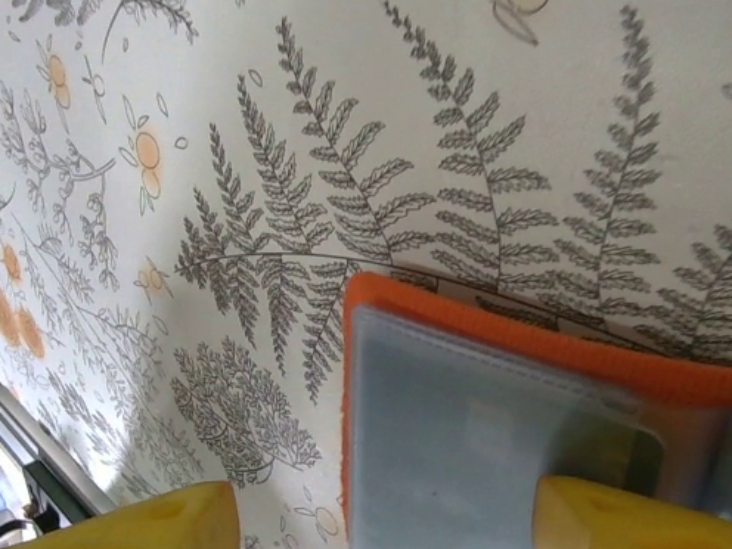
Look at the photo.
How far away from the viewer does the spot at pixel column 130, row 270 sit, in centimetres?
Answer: 20.6
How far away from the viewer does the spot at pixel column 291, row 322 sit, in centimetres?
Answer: 15.1
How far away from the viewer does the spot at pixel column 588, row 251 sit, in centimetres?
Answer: 9.3
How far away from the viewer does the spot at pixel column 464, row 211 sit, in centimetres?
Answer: 10.6
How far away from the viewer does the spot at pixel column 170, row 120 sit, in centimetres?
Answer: 16.2
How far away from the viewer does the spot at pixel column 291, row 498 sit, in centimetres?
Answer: 17.7
